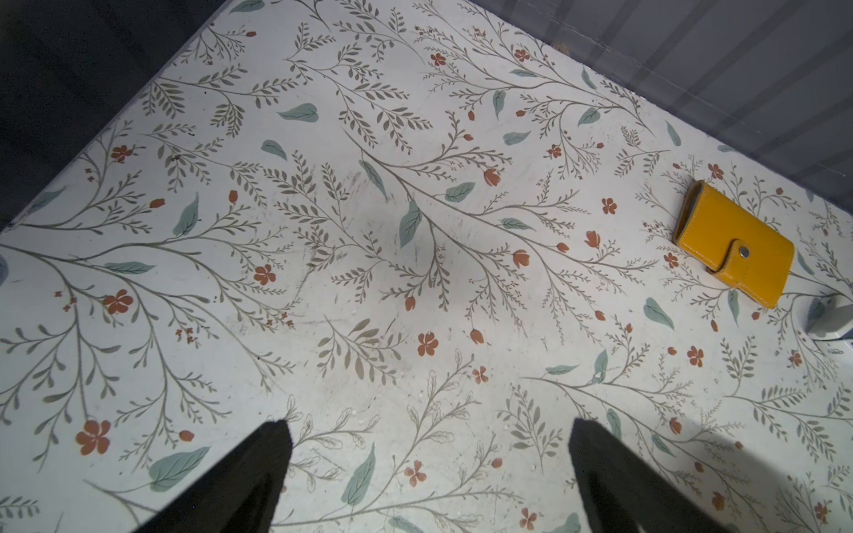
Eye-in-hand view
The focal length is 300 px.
> How far is the yellow wallet located at (734, 244) from the end of the gripper fingers? Measure in centimeters.
roughly 33.9 cm
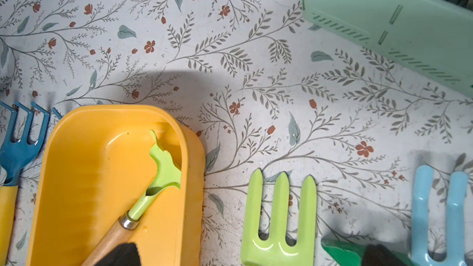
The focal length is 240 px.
> How far is the hand rake located at (164, 165) from the end of the gripper fingers? Measure in centimeters.
roughly 20.9 cm
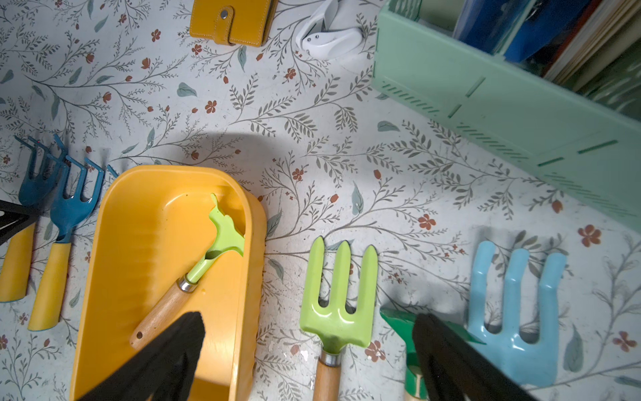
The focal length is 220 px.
> How far is the hand rake located at (222, 239) from the end of the gripper fingers? Measure in centimeters.
roughly 19.1 cm
